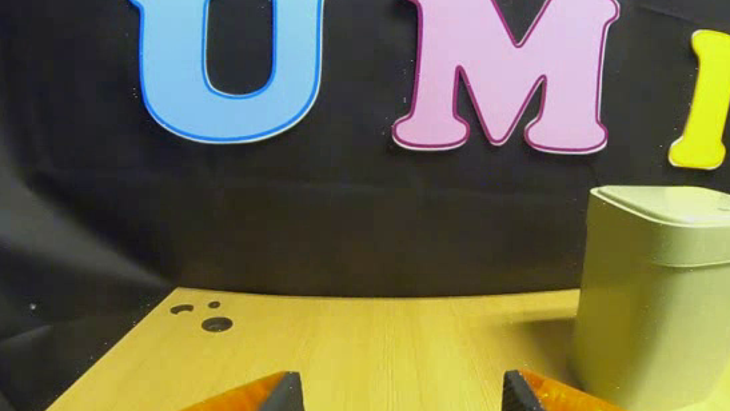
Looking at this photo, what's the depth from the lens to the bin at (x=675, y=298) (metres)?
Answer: 0.311 metres
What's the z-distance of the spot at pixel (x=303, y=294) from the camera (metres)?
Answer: 0.775 metres
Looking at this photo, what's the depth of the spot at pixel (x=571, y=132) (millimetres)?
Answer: 615 millimetres
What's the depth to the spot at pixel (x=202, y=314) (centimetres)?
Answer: 71.6 centimetres
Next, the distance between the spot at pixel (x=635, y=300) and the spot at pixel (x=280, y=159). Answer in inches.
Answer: 21.0 inches
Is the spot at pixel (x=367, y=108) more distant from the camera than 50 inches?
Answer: no
